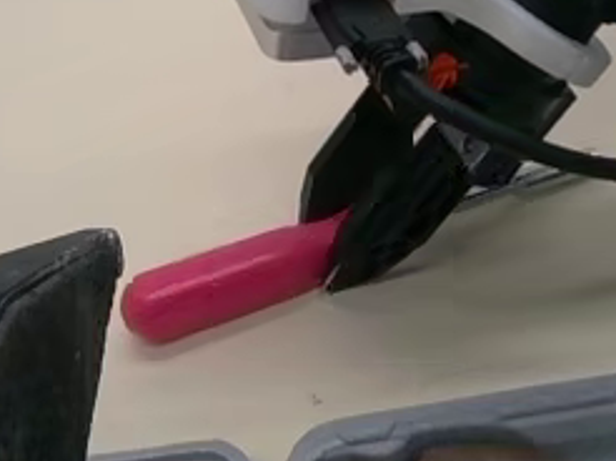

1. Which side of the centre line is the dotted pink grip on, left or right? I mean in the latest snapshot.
Left
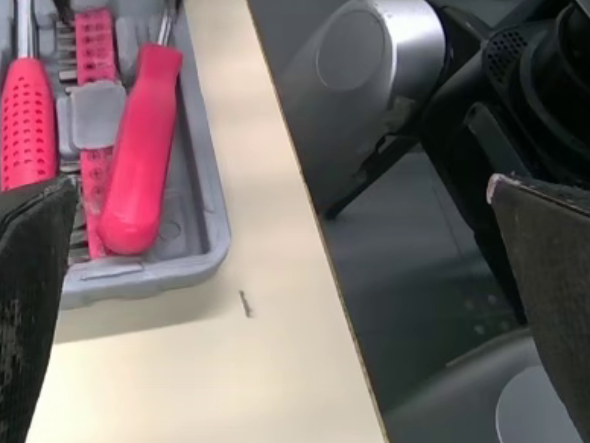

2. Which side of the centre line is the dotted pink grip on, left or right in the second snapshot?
Left
